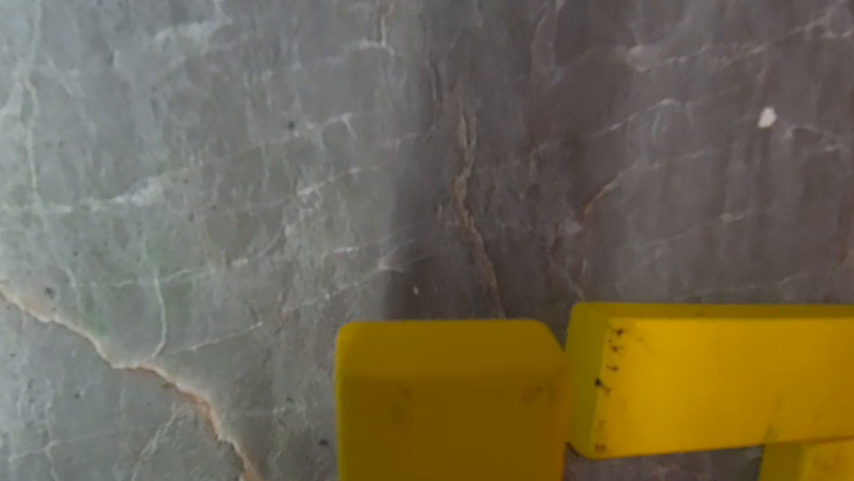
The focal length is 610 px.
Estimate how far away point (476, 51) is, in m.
0.118
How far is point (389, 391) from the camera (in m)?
0.079
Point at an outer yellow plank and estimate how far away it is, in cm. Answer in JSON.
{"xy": [681, 377], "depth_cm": 13.3}
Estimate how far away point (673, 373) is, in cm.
13.2
